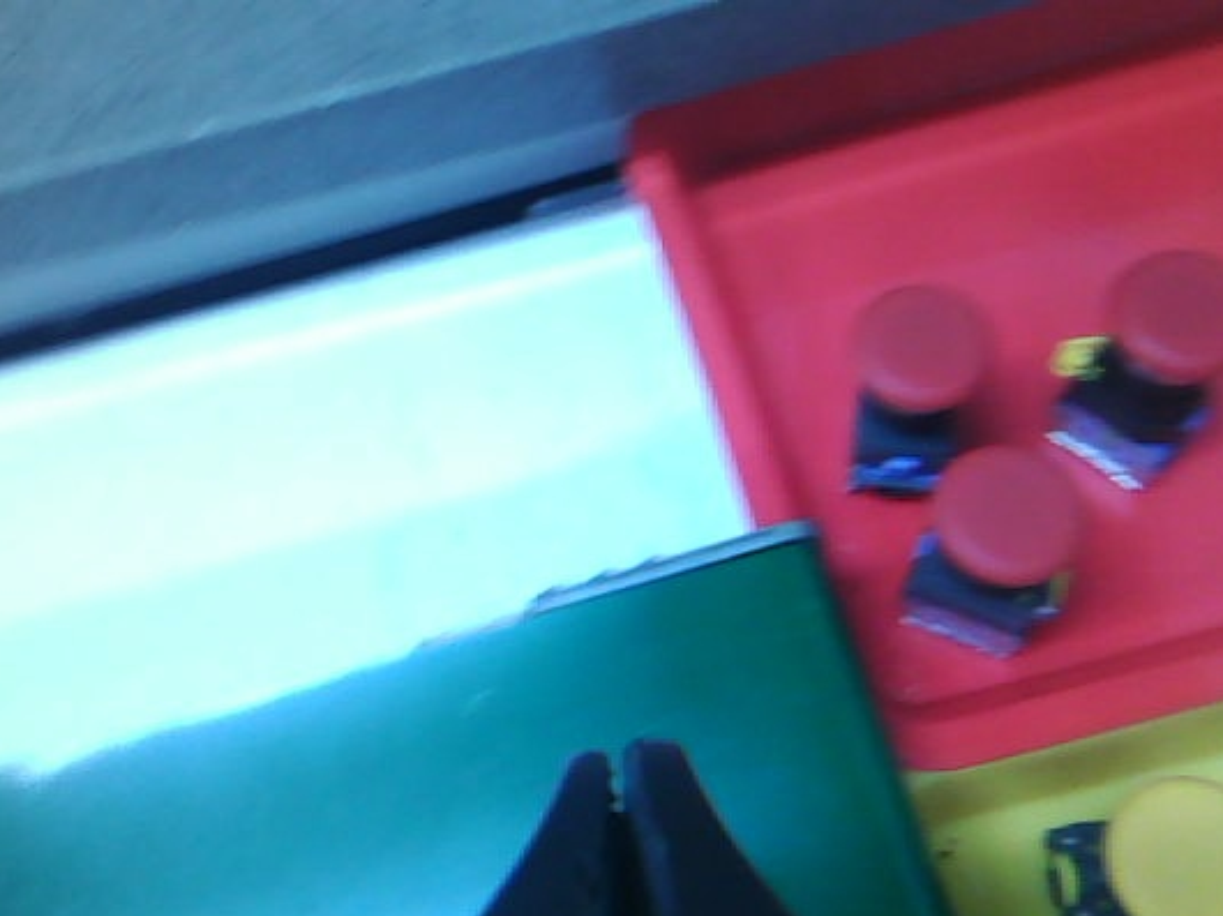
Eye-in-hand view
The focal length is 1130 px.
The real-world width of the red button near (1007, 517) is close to 3.4 cm.
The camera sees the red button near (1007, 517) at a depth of 28.6 cm.
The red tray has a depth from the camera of 35.1 cm.
